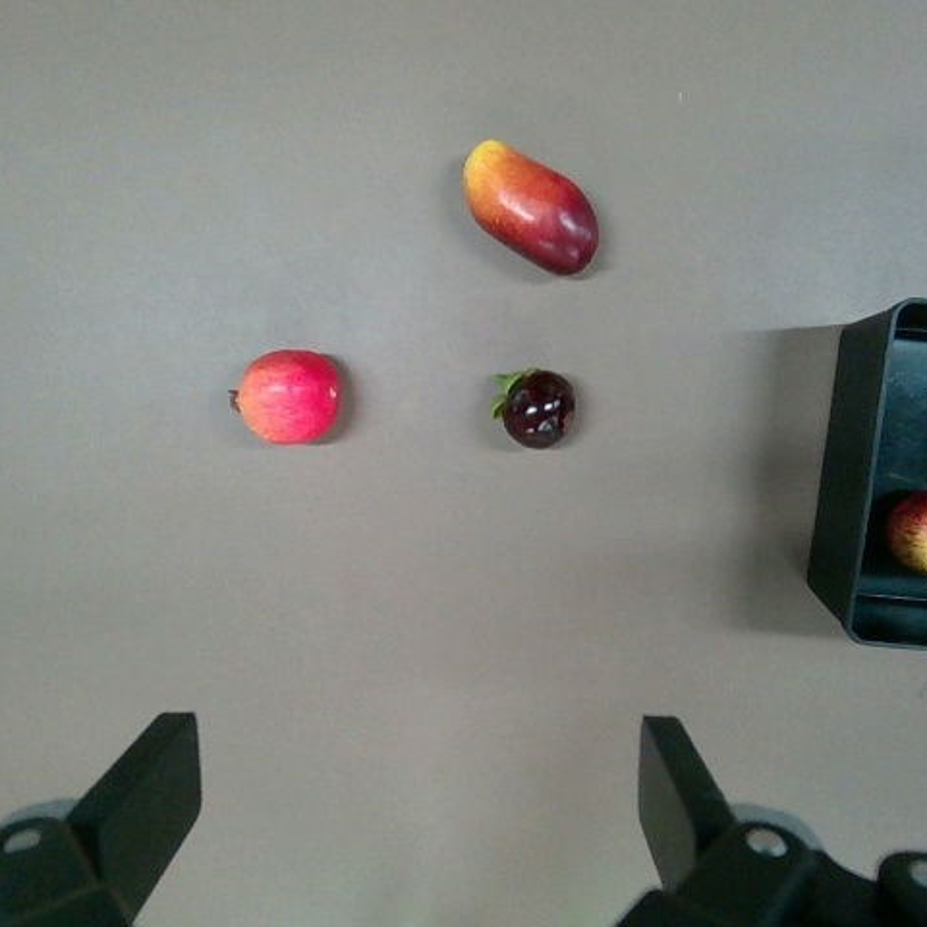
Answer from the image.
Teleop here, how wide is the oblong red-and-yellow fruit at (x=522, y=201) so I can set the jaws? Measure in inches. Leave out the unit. 2.4
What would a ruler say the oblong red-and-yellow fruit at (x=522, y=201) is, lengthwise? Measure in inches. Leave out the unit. 4.6
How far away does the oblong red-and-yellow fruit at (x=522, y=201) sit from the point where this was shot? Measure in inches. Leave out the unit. 21.5
